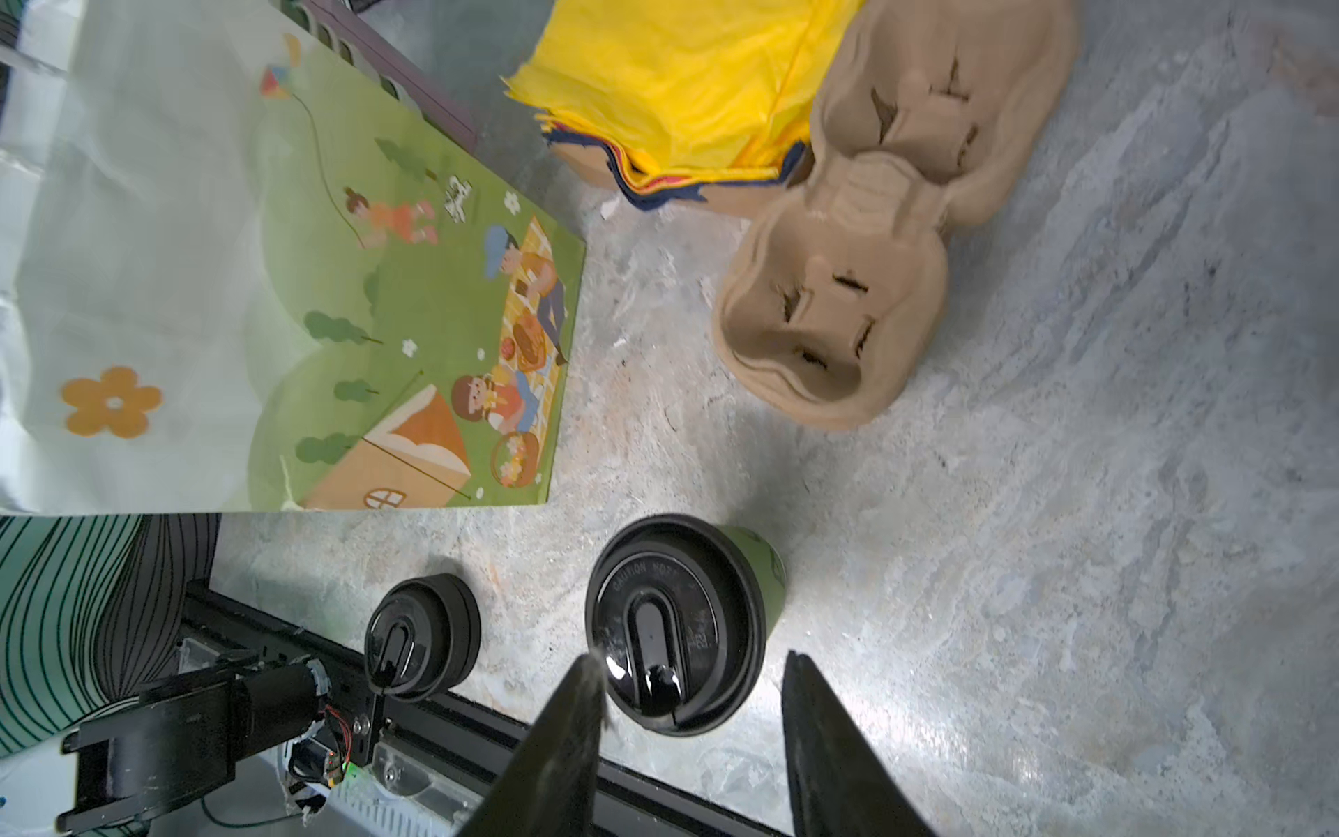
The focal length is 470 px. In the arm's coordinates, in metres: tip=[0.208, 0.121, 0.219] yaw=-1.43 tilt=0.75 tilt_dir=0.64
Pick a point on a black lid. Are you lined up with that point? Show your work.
Black lid: at (676, 632)
Going straight down, the gripper lands at: (684, 681)
Offset right in the image ≈ -0.045 m
Offset up in the image ≈ -0.016 m, after correcting for the viewing angle (in raw pixels, the point is above the landing spot)
Image right, in the arm's axes = (cos(yaw), sin(yaw)) = (cos(-1.43), sin(-1.43)) = (0.140, -0.990)
Image up, in the arm's axes = (-sin(yaw), cos(yaw)) = (0.990, 0.140)
Move = offset right × image right + offset up × image up = -0.045 × (0.140, -0.990) + (-0.016) × (0.990, 0.140) = (-0.022, 0.042) m
Target = tip + move = (0.208, 0.121) + (-0.022, 0.042) = (0.186, 0.163) m
Distance to move = √((-0.022)² + 0.042²) = 0.047 m
Lined up (within 0.02 m)? 0.047 ≥ 0.02, so no
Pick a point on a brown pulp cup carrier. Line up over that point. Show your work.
Brown pulp cup carrier: at (946, 79)
Going straight down, the gripper lands at: (684, 681)
Offset right in the image ≈ 0.080 m
Offset up in the image ≈ 0.245 m
Image right, in the arm's axes = (cos(yaw), sin(yaw)) = (cos(-1.43), sin(-1.43)) = (0.140, -0.990)
Image up, in the arm's axes = (-sin(yaw), cos(yaw)) = (0.990, 0.140)
Move = offset right × image right + offset up × image up = 0.080 × (0.140, -0.990) + 0.245 × (0.990, 0.140) = (0.254, -0.045) m
Target = tip + move = (0.208, 0.121) + (0.254, -0.045) = (0.462, 0.076) m
Distance to move = √(0.254² + (-0.045)²) = 0.258 m
Lined up before moving (within 0.02 m)? 0.258 ≥ 0.02, so no
